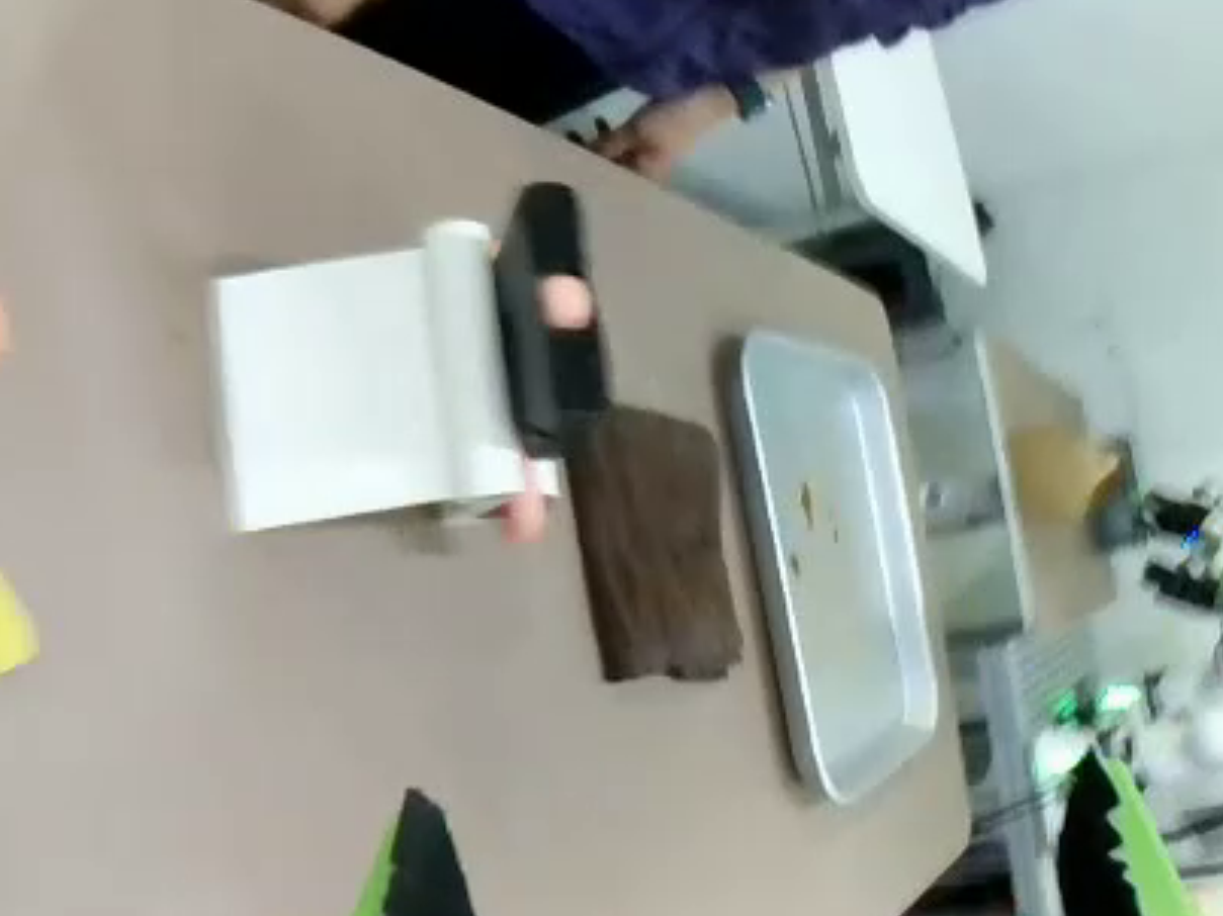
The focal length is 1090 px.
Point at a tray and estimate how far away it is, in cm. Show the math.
Pixel: (826, 501)
Edges: (796, 339), (878, 784)
Apparent size = √((878 - 796)² + (784 - 339)²) = 452 px
Physical size ≈ 36.7 cm
Depth = focal length · physical size / apparent size = 1090 · 36.7 / 452 = 88.5 cm
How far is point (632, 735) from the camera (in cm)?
60.9
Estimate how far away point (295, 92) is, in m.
0.455
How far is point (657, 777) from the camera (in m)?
0.626
